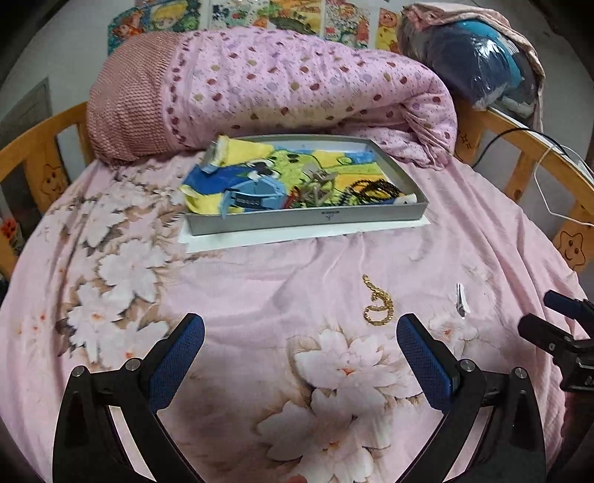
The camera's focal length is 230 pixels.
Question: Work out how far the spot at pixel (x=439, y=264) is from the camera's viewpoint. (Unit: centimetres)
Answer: 26.2

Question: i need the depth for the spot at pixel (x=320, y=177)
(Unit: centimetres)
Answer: 30.5

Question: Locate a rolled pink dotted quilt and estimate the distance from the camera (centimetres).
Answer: (x=282, y=86), 35.5 centimeters

